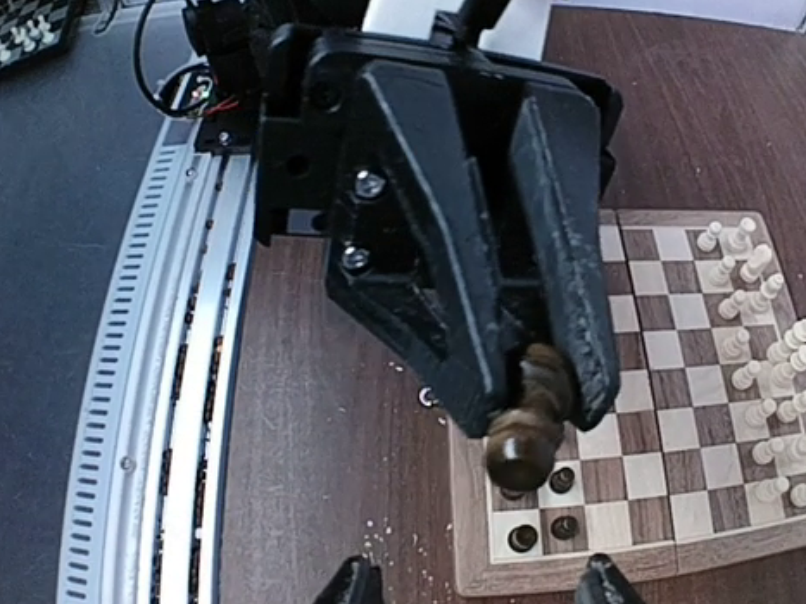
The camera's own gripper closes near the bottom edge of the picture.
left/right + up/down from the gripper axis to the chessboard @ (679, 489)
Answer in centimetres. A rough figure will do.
right by 14 centimetres, then down by 19 centimetres
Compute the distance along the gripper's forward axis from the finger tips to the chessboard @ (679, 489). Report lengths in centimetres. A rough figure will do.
21 centimetres
